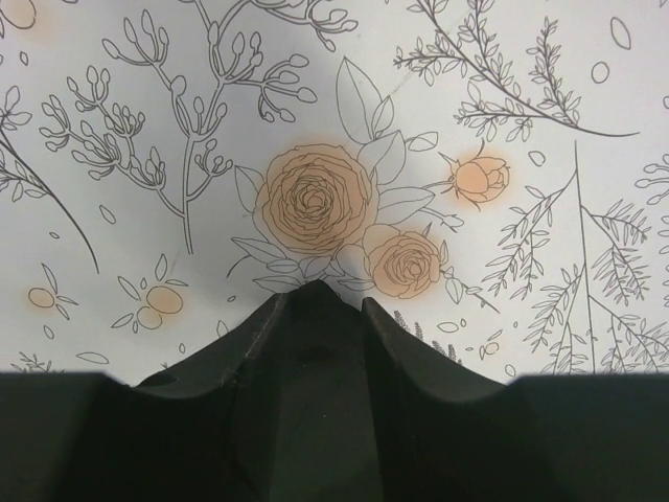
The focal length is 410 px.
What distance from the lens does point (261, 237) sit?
0.141 meters

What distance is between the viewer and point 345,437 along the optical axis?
168mm

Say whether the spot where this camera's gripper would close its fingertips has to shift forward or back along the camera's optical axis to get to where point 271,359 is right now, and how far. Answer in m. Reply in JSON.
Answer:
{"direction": "back", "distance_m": 0.030}

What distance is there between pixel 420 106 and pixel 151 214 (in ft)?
0.306

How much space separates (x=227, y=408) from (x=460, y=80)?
0.369ft

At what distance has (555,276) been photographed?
0.516 feet

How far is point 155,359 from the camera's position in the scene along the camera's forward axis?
15.8 cm

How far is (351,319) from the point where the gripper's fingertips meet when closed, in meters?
0.013

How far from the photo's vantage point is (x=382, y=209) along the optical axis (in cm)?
14.0

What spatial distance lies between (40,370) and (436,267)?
0.160 m

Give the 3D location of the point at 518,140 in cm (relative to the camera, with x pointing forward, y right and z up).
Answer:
(13.4, 6.3, 3.7)

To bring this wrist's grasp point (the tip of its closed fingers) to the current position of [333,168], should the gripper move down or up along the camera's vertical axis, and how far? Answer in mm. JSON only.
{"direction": "up", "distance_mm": 46}

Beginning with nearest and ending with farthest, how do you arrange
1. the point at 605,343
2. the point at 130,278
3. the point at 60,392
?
the point at 60,392 < the point at 130,278 < the point at 605,343

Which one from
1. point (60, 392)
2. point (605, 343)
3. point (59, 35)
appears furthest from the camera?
point (605, 343)

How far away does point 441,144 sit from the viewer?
132 millimetres

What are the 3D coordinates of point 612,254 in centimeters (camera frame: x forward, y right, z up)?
(15.5, 10.9, 0.0)

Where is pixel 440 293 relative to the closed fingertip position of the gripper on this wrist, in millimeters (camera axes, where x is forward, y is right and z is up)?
(7, 45, 3)

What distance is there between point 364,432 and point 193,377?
112 mm

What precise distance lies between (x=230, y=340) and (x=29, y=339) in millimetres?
101

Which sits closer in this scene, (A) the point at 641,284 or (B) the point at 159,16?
(B) the point at 159,16

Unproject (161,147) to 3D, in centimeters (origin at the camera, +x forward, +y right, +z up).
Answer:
(12.6, -5.1, 3.3)

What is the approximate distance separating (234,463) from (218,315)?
0.082 meters

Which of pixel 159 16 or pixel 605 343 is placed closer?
pixel 159 16

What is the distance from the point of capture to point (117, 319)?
0.490ft

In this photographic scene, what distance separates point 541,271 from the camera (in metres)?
0.156

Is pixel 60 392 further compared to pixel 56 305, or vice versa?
pixel 56 305

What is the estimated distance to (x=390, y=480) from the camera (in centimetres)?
9.1
